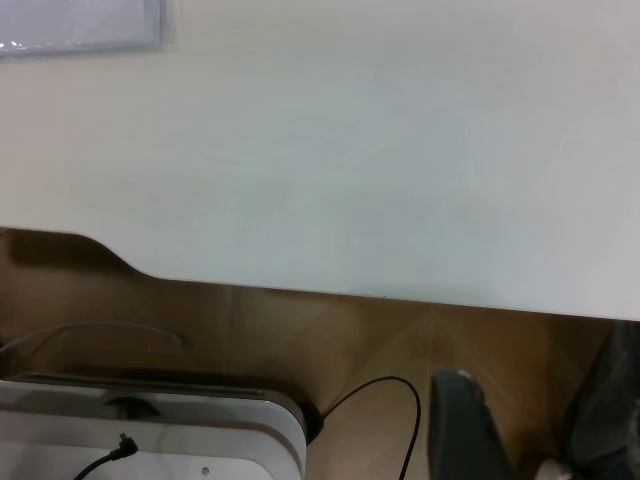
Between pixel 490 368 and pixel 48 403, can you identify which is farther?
pixel 490 368

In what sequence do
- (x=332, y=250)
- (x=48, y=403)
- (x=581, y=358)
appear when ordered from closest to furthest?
(x=332, y=250), (x=48, y=403), (x=581, y=358)

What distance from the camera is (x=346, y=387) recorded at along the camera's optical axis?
125.4cm

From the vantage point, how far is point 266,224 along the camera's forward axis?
0.412m

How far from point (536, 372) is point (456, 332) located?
18.0 centimetres

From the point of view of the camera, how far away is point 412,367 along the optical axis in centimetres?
125.6

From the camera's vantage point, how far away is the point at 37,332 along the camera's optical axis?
125.6 centimetres

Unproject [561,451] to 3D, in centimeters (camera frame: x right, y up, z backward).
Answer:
(49.0, -41.0, -121.9)

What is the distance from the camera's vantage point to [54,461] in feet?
2.133

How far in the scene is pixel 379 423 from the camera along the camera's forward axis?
1.255 meters

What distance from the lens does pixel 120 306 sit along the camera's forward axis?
1262 mm

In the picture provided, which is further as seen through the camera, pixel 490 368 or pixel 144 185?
pixel 490 368

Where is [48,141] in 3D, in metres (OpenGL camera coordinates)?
(-0.180, 0.071, -0.416)

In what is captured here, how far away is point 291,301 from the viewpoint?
126.0 centimetres

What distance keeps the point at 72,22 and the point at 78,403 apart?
1.816 ft

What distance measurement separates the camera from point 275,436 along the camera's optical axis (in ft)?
2.410

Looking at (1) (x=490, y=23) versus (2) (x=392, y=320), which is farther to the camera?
(2) (x=392, y=320)

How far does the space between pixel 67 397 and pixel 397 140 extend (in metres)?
0.633

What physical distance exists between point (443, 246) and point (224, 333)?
909 mm

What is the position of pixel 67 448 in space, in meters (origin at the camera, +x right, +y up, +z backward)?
(-0.263, -0.217, -0.654)

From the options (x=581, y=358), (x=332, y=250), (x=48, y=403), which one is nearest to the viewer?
(x=332, y=250)

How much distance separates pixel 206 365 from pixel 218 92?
92.3 centimetres

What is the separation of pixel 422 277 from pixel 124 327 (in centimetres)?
97.9
